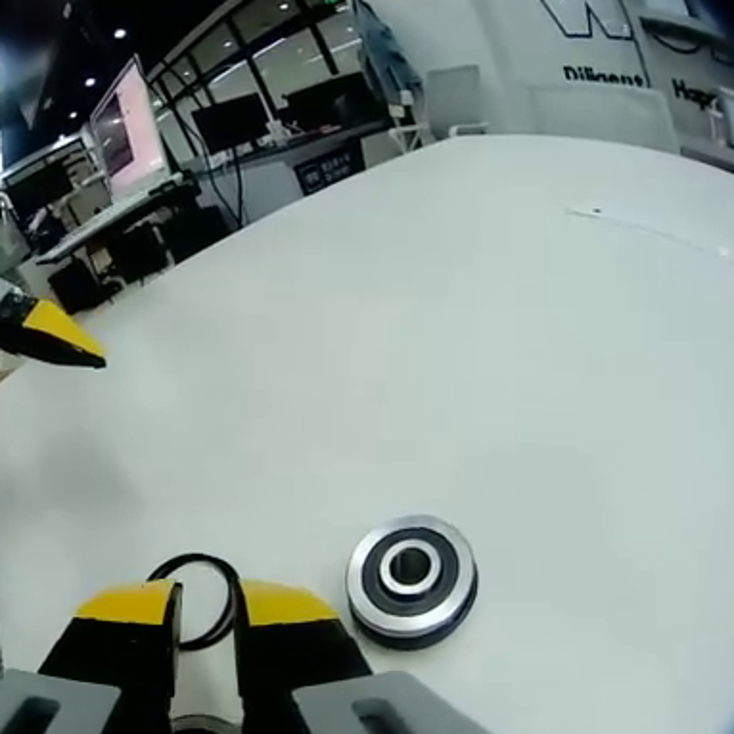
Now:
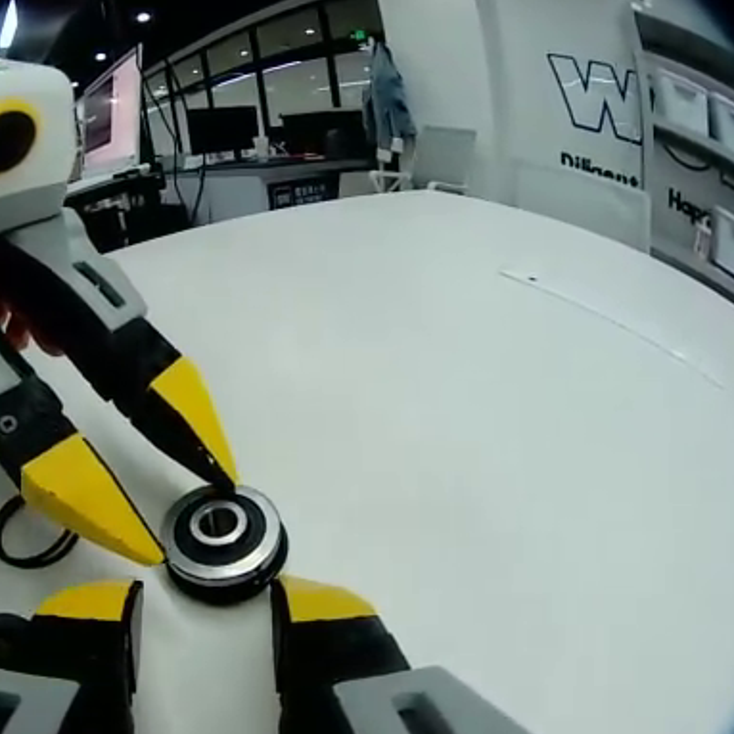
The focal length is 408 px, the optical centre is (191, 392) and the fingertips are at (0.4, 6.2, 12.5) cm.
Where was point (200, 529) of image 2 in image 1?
[391, 576]
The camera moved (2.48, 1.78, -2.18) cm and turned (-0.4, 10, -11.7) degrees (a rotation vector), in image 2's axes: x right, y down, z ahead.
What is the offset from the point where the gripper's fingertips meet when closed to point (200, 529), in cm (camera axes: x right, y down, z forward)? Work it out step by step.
Match in image 1: (391, 576)
Lens distortion: too large to triangulate
Depth ~ 13.1 cm
Right of the camera ~ 0.3 cm
Down from the camera ~ 4.6 cm
From the fingertips = (right, down, depth) - fingertips = (0.3, 4.6, 13.1) - (0.4, 6.2, 12.5) = (-0.1, -1.6, 0.6) cm
Would closing now pinch that exact spot? maybe
